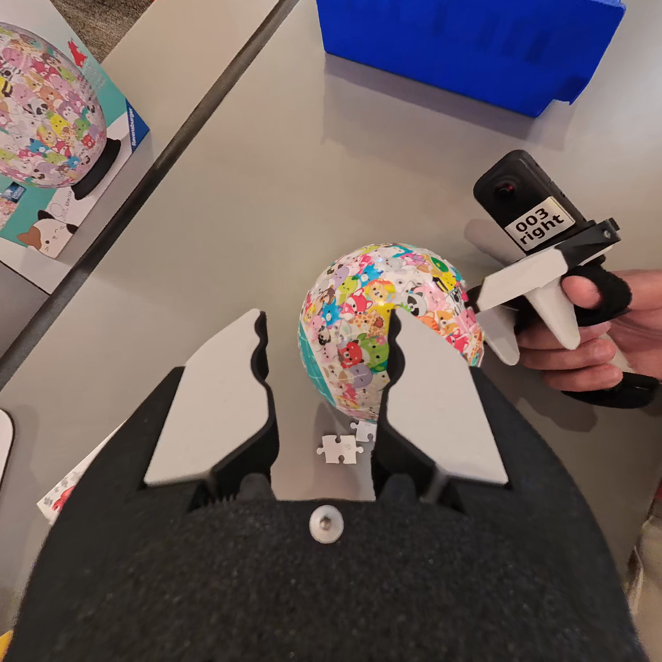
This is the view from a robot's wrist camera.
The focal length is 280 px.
Distance from camera to the box near [53, 136] minus distance to the shiny metal screw near [326, 525]: what is it (mm)? No need to be exact.
212 mm
I'd like the distance from the camera to the bin near [465, 50]. Measure in mm. No need to be exact.
276 mm
Please identify which of point [524, 217] and point [464, 352] is nearest the camera.
Point [464, 352]
